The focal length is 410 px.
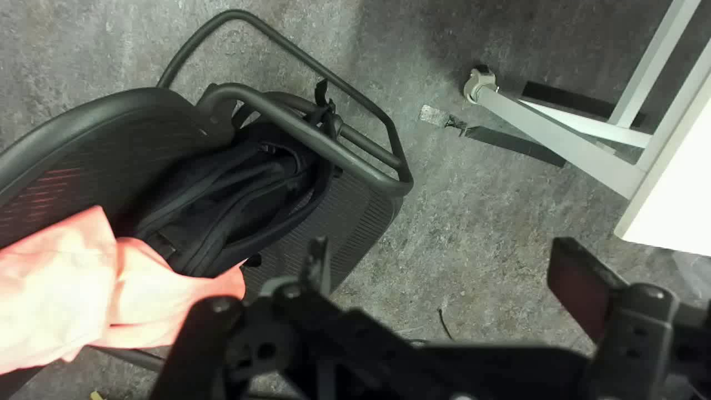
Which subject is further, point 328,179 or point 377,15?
point 377,15

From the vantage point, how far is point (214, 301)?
10.7 cm

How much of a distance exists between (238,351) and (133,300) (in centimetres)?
41.8

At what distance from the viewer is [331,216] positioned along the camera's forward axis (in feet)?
3.09

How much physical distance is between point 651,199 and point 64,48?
1412 mm

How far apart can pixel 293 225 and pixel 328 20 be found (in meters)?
0.78

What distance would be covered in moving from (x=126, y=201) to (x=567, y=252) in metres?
0.47

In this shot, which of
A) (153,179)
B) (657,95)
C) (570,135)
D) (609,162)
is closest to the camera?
(153,179)

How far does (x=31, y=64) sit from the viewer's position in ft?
3.75

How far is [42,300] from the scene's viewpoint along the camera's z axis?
0.40m

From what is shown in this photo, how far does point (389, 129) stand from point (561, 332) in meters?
1.33

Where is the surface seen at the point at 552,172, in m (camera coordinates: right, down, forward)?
(0.698, -0.100, 1.458)

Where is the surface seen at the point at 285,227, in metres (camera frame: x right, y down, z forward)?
(-0.104, 0.039, 0.592)

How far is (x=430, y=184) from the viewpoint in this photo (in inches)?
56.55

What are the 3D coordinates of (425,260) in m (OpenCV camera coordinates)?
(0.264, 0.234, 1.580)

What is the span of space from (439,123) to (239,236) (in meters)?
0.96

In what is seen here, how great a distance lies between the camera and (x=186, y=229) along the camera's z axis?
1.597 feet

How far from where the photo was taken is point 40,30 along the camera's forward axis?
1110 millimetres

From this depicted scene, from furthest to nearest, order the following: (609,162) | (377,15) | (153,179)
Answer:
(377,15) → (609,162) → (153,179)

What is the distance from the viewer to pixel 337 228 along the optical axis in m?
0.97

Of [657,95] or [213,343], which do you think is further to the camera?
[657,95]

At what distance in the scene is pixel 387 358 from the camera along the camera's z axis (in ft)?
0.27

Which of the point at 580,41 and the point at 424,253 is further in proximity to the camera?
the point at 424,253
